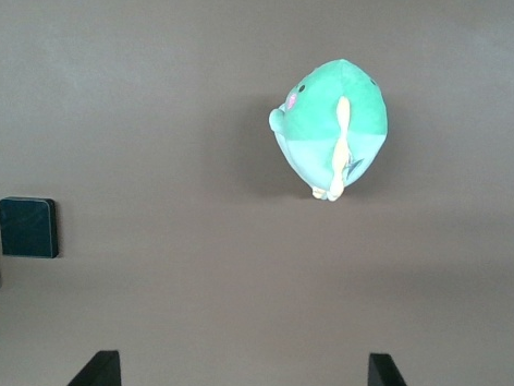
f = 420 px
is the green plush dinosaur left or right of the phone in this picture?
right

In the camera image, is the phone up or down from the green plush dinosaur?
down

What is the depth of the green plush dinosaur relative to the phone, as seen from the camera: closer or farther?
closer

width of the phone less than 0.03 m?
no

